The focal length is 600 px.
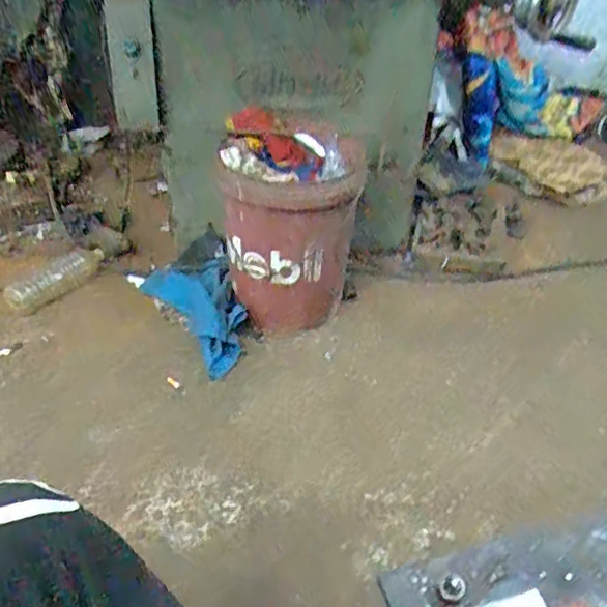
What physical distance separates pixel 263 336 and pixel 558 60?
1590 mm

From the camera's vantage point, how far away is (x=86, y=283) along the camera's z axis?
4.584 ft

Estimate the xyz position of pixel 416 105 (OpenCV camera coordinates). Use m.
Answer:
(0.260, -0.455, 1.386)

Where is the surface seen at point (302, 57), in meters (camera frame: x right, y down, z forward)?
(-0.001, -0.512, 1.259)

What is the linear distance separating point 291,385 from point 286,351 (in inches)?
3.32

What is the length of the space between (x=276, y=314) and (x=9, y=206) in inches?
30.61

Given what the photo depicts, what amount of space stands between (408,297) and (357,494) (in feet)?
1.762

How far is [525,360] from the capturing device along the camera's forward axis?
1315 mm

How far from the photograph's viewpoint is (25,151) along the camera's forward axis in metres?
1.441

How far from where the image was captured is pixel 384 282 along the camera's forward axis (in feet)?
4.801

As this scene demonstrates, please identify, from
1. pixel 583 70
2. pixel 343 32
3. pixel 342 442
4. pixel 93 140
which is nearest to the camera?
pixel 342 442

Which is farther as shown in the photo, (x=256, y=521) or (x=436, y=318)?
(x=436, y=318)

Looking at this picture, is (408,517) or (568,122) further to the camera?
(568,122)

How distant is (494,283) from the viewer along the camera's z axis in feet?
4.905

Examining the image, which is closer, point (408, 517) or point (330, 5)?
point (408, 517)

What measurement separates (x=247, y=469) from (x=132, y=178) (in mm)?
882

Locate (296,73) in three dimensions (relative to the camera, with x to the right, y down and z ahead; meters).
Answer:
(-0.014, -0.483, 1.266)

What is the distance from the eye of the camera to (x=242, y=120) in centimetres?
133.1

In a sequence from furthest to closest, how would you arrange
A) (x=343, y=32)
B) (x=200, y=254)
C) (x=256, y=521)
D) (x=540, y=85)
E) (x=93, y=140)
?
(x=540, y=85), (x=93, y=140), (x=200, y=254), (x=343, y=32), (x=256, y=521)

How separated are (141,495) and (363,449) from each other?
0.401 m

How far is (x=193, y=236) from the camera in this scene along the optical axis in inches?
63.58

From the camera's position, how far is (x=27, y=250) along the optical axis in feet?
5.009

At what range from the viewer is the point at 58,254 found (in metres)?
1.459
